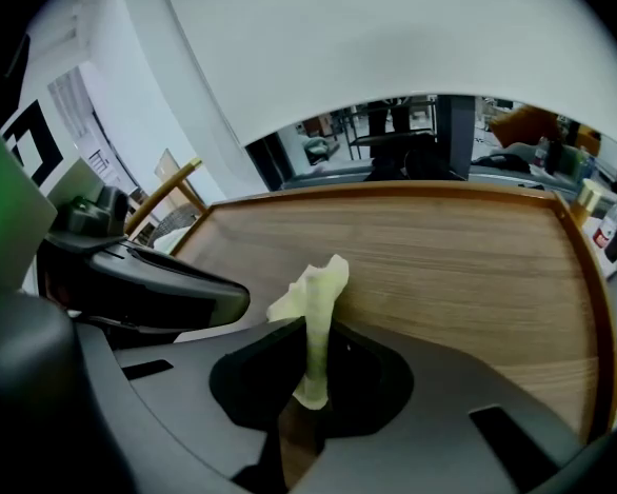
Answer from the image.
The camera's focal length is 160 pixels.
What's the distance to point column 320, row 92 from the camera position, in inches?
roughly 14.1 inches
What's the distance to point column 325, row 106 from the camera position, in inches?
roughly 15.3 inches
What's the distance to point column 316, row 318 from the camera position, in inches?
roughly 3.6 inches
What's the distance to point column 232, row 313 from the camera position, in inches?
roughly 3.9 inches
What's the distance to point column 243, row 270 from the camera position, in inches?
roughly 7.4 inches
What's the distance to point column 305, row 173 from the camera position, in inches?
roughly 41.1 inches
